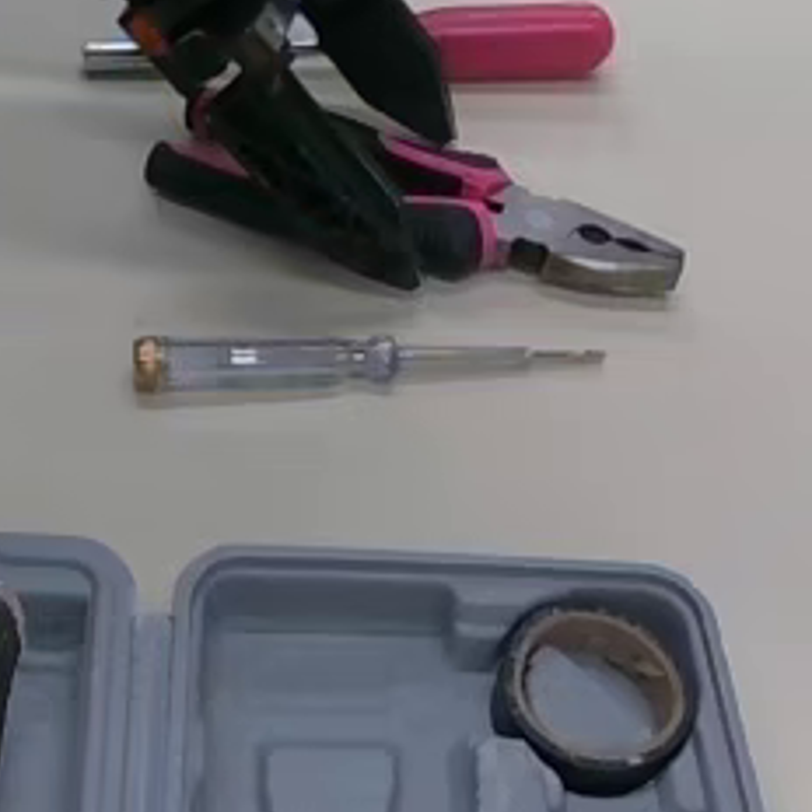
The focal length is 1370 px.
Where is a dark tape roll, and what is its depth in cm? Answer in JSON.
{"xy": [589, 635], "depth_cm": 30.4}
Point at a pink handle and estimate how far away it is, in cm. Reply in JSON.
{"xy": [519, 40], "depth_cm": 44.0}
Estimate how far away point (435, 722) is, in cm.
29.4
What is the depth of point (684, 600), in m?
0.305
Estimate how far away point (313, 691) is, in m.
0.295
